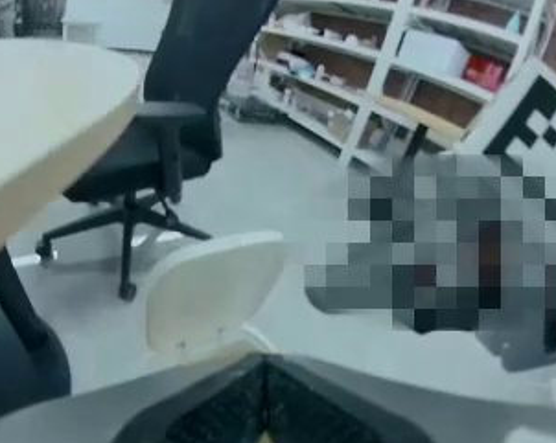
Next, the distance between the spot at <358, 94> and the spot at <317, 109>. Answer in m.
0.75
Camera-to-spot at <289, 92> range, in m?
2.96
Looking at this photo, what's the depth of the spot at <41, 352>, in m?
0.54
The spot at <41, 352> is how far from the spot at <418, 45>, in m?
2.57
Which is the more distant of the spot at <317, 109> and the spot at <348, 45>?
spot at <317, 109>
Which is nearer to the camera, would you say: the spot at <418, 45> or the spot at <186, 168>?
spot at <186, 168>
